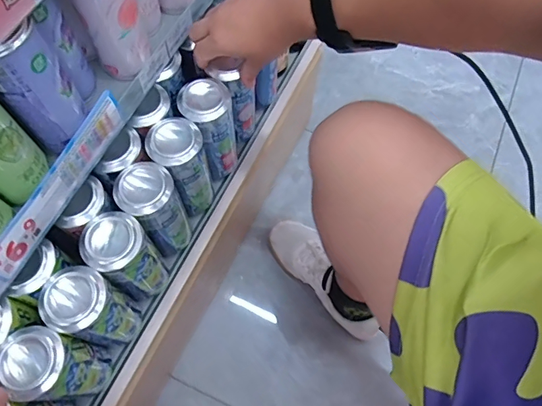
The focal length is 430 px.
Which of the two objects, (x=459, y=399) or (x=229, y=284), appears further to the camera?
(x=229, y=284)

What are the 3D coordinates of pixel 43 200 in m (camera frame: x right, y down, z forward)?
(-0.214, -0.002, 0.406)

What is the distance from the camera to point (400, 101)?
116.9 cm

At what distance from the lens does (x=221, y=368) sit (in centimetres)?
83.4

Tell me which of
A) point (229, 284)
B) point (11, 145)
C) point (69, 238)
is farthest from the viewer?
point (229, 284)

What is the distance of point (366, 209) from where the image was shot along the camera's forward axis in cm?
40.5

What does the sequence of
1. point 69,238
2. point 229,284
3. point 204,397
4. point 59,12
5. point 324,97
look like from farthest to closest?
1. point 324,97
2. point 229,284
3. point 204,397
4. point 69,238
5. point 59,12

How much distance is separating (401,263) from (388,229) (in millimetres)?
33

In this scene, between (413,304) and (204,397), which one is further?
(204,397)

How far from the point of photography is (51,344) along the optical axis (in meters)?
0.41

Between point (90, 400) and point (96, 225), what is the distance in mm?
245

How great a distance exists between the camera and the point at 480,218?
1.208 ft

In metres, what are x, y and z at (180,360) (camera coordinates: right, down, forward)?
(-0.175, 0.304, 0.834)

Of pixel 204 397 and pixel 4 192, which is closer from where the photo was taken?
pixel 4 192

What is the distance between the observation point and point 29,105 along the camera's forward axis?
1.232 feet

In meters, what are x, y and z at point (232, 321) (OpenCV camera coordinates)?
(-0.077, 0.239, 0.866)

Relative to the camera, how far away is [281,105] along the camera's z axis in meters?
0.73

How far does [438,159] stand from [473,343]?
0.521ft

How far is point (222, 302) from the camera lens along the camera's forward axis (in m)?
0.88

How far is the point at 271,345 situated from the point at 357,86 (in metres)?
0.69

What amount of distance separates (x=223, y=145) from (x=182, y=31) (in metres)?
0.15

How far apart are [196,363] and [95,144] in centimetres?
53.5

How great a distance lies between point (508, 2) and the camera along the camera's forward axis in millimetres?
277
